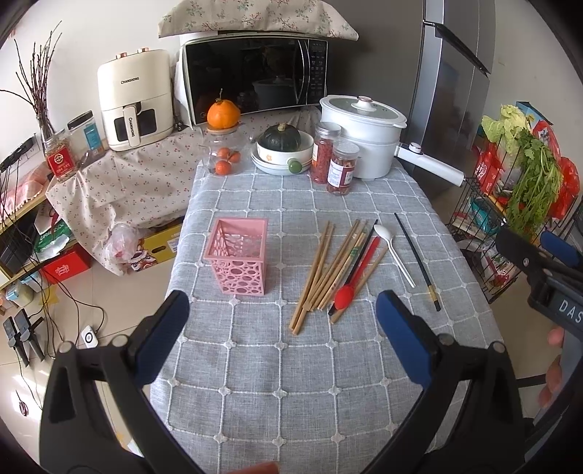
I'd like to know the distance between the wooden chopstick at 361,283 and the black chopstick at 430,287. Answer: roughly 13.8cm
I want to know how far the pink lattice utensil holder is from the camera. Answer: roughly 35.3cm
wondering how long the green squash is Answer: roughly 10.4cm
